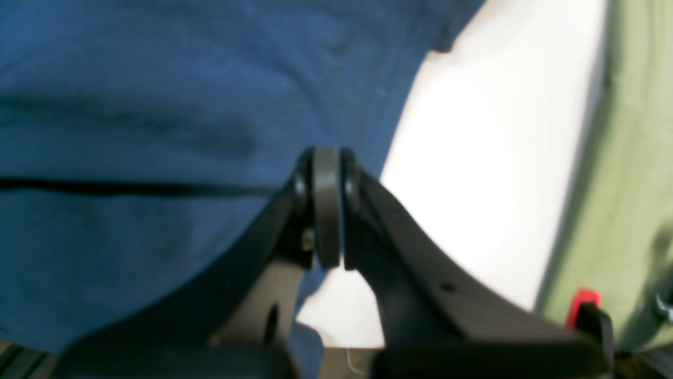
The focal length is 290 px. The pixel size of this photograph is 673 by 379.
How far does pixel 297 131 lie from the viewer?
0.592 feet

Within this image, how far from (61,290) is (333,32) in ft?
0.729

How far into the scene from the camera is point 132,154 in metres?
0.163

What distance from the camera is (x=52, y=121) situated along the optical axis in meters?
0.152

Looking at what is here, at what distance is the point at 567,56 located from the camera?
0.215 metres

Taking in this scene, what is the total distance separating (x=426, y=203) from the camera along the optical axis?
208 mm

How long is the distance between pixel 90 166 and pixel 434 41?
0.221m

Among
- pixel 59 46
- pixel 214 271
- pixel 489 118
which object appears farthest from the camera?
pixel 489 118

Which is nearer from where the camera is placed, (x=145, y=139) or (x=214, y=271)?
(x=214, y=271)

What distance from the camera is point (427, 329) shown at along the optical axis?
0.194ft

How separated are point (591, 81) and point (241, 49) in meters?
0.262

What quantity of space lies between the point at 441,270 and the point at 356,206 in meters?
0.034

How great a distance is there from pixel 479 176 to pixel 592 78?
0.123 metres

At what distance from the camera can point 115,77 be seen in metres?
0.155

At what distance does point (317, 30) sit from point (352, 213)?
134 millimetres

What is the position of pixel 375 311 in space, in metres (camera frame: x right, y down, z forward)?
(0.028, 0.090, 0.213)

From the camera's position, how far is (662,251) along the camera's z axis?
27.2cm

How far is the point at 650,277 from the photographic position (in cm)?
27.2

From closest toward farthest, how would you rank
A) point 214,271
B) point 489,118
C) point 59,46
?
point 214,271, point 59,46, point 489,118

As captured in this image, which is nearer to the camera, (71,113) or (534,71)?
(71,113)

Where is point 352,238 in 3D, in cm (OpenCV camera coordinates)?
(0.5, 1.6, 9.5)

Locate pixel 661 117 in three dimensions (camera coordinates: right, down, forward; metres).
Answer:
(0.279, -0.062, 0.243)
